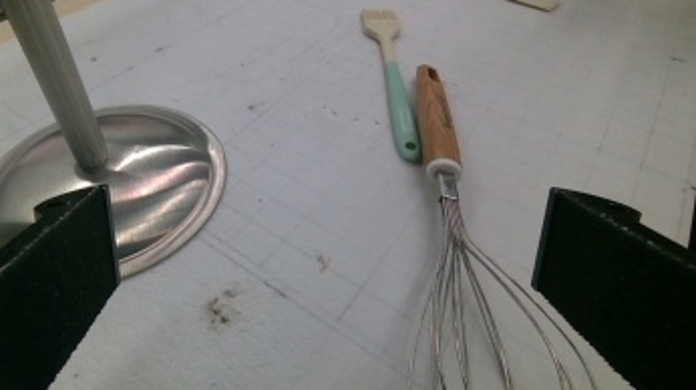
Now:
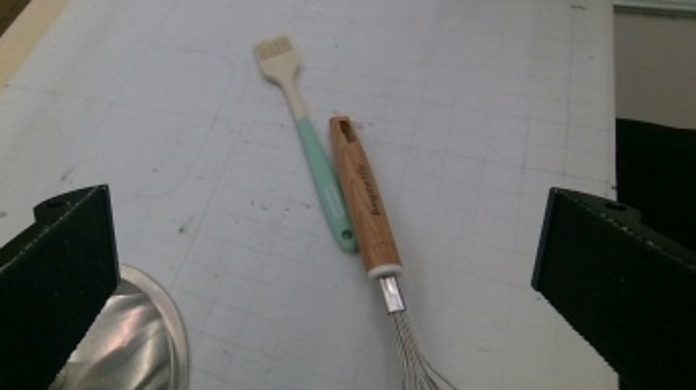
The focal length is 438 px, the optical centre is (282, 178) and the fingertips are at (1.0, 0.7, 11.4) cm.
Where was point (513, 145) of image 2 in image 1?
[592, 133]
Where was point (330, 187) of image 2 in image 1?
[405, 110]
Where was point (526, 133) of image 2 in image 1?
[607, 128]
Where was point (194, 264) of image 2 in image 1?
[253, 132]
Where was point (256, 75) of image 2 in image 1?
[357, 30]
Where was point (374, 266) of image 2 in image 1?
[437, 158]
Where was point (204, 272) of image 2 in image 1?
[261, 140]
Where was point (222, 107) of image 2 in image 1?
[319, 42]
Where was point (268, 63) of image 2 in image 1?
[373, 22]
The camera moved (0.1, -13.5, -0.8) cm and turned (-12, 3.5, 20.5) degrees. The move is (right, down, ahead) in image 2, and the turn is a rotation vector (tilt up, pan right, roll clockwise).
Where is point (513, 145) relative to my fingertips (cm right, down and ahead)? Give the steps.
Match in image 1: (592, 133)
Lens distortion: small
Without the rotation = (592, 133) rotated by (12, -3.5, -20.5) degrees = (521, -64)
Shift in y = -64 - 145 = -209 px
Pixels from centre = -64 - 178 = -242 px
Depth = (focal length × move down - pixels from centre × move ahead) / shift = (438 × (-13.5) - (-242) × (-0.8)) / (-209) = (-5913 - 193.6) / (-209) = -6106.6 / (-209) = 29.2 cm
Right of the camera ≈ 15.6 cm
Down from the camera ≈ -2.2 cm
Offset = (right, down, depth) - fingertips = (15.6, -2.2, 29.2) - (1.0, 0.7, 11.4) = (14.6, -2.9, 17.8) cm
If I closed now, would that point be between the fingertips? no
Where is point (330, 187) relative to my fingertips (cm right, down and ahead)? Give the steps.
Match in image 1: (405, 110)
Lens distortion: small
Without the rotation = (405, 110) rotated by (12, -3.5, -20.5) degrees = (334, -22)
Shift in y = -22 - 187 = -209 px
Pixels from centre = -22 - 178 = -200 px
Depth = (focal length × move down - pixels from centre × move ahead) / shift = (438 × (-13.5) - (-200) × (-0.8)) / (-209) = (-5913 - 160) / (-209) = -6073 / (-209) = 29.1 cm
Right of the camera = (x - centre x) × depth / focal length = (330 - 282) × 29.1 / 438 = 3.2 cm
Down from the camera = (y - centre y) × depth / focal length = (187 - 178) × 29.1 / 438 = 0.6 cm
Offset = (right, down, depth) - fingertips = (3.2, 0.6, 29.1) - (1.0, 0.7, 11.4) = (2.2, -0.1, 17.7) cm
If I closed now, would that point be between the fingertips? no
